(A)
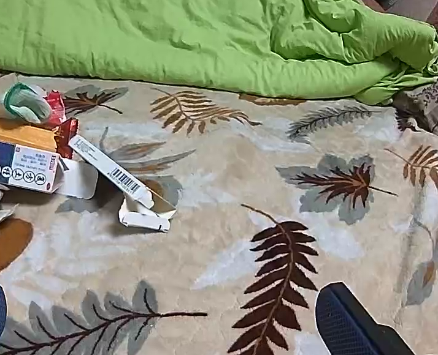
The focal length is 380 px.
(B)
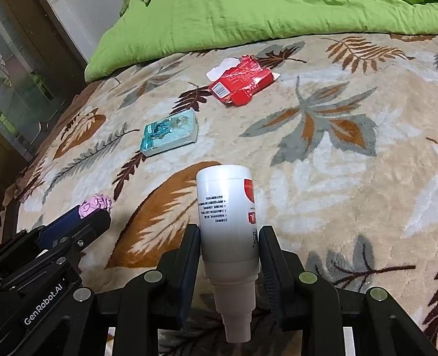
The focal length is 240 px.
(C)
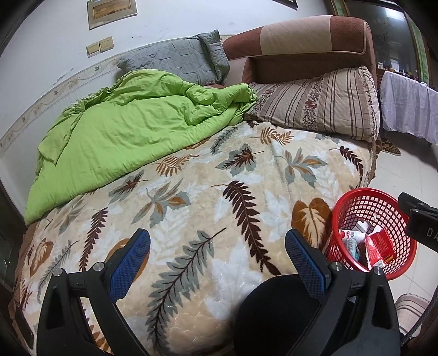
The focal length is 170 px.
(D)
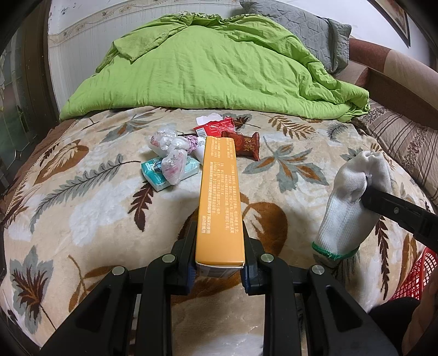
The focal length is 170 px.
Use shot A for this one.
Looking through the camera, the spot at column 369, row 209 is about 38.6 cm away.
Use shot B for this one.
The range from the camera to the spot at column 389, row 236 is 14.0 cm.
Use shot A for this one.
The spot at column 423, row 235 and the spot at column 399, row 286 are 8.0 cm apart.
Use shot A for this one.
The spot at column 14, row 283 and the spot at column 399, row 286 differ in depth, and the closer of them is the spot at column 14, row 283.
